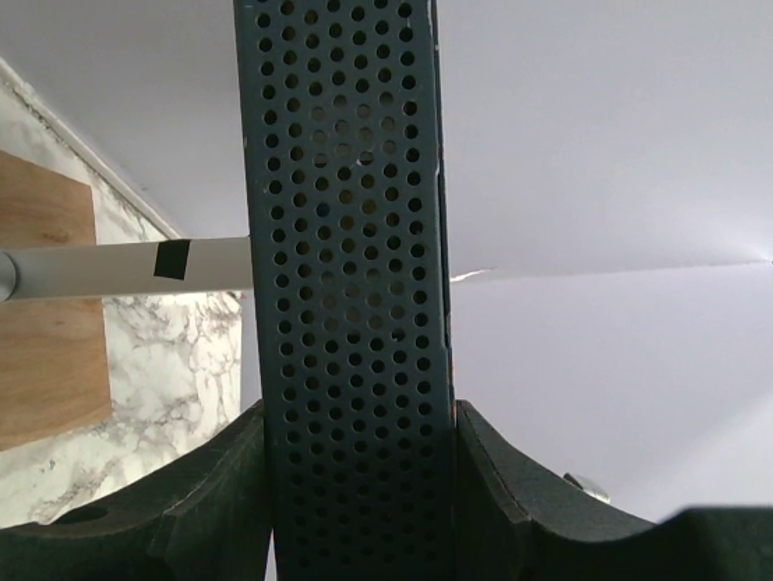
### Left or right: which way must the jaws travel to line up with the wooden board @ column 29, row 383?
Left.

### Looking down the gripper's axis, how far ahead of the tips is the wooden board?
About 162 millimeters.

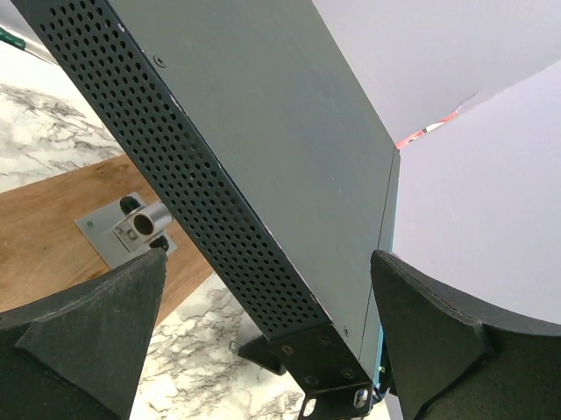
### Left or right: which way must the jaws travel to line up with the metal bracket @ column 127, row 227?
Left.

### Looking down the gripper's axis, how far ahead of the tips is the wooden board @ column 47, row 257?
About 119 millimeters.

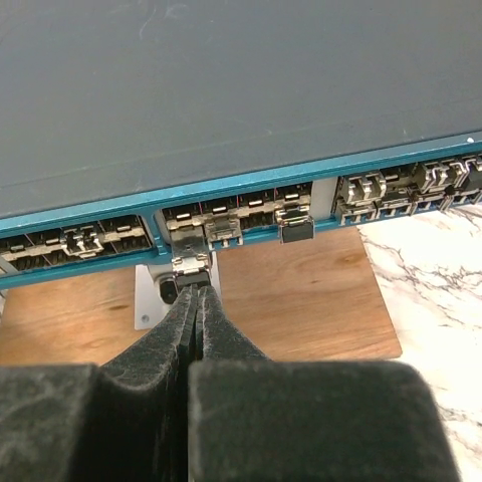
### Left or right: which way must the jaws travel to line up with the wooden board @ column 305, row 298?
Right.

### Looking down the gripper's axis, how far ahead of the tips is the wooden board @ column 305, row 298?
About 149 millimeters.

